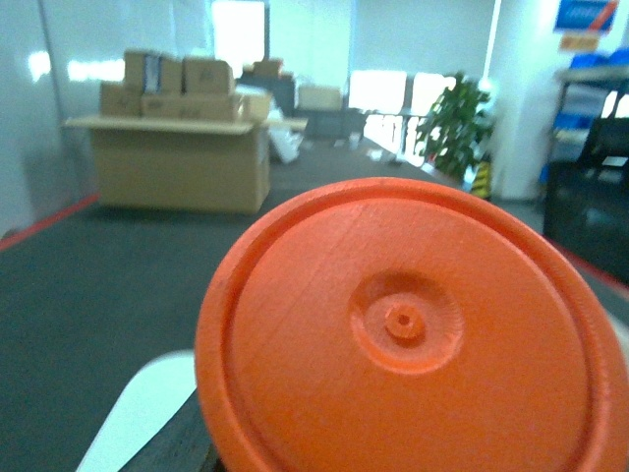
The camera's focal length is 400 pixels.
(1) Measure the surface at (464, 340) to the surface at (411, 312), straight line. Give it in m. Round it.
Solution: 0.01m.
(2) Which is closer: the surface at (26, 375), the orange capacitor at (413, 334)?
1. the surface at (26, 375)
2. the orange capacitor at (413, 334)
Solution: 2. the orange capacitor at (413, 334)
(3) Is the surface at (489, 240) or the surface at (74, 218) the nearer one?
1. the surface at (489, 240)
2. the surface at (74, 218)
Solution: 1. the surface at (489, 240)
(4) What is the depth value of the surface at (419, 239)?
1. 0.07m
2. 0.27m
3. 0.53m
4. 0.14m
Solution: 1. 0.07m
